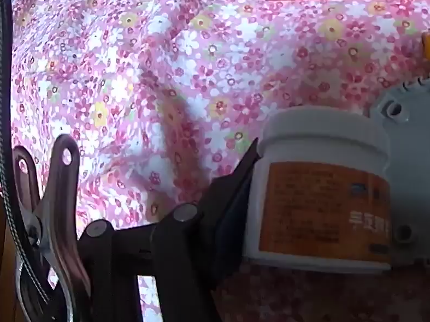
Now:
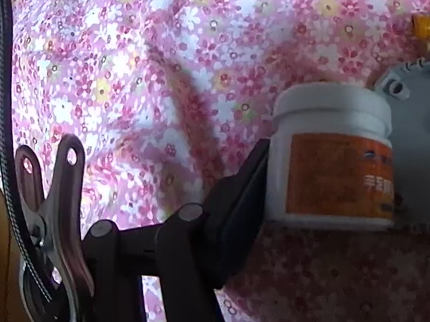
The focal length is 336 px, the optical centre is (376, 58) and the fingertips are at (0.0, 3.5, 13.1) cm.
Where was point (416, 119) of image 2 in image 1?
[419, 141]
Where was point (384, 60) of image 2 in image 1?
[391, 84]
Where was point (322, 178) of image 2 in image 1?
[300, 213]
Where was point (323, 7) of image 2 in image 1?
[327, 30]
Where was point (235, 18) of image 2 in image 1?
[235, 43]
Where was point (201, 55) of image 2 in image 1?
[197, 81]
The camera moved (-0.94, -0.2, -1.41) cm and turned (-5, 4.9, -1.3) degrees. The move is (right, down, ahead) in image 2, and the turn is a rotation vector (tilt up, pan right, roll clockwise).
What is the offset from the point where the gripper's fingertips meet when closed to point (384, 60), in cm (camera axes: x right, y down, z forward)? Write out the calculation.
Match in image 1: (391, 84)
Lens distortion: small
Corrected for the turn = (391, 84) rotated by (5, -4.9, 1.3) degrees = (362, 55)
Disparity in x = 362 - 384 = -22 px
Pixels from centre = 362 - 376 = -14 px
Depth = (focal length * move right - pixels from centre * move ahead) / disparity = (336 * (-0.94) - (-14) * (-1.41)) / (-22) = (-315.84 - 19.74) / (-22) = -335.58 / (-22) = 15.3 cm
Right of the camera = (x - centre x) * depth / focal length = (384 - 376) * 15.3 / 336 = 0.4 cm
Down from the camera = (y - centre y) * depth / focal length = (60 - 58) * 15.3 / 336 = 0.1 cm
From the fingertips = (right, down, depth) - fingertips = (0.4, 0.1, 15.3) - (0.0, 3.5, 13.1) = (0.4, -3.4, 2.2) cm
Between the fingers? no
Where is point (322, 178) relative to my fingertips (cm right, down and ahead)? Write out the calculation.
Match in image 1: (300, 213)
Lens distortion: significant, but it mostly cancels in the depth
Corrected for the turn = (300, 213) rotated by (5, -4.9, 1.3) degrees = (269, 180)
Disparity in x = 269 - 322 = -53 px
Pixels from centre = 269 - 376 = -107 px
Depth = (focal length * move right - pixels from centre * move ahead) / disparity = (336 * (-0.94) - (-107) * (-1.41)) / (-53) = (-315.84 - 150.87) / (-53) = -466.71 / (-53) = 8.8 cm
Right of the camera ~ -1.5 cm
Down from the camera ~ 3.3 cm
From the fingertips = (right, down, depth) - fingertips = (-1.5, 3.3, 8.8) - (0.0, 3.5, 13.1) = (-1.5, -0.2, -4.3) cm
Between the fingers? maybe
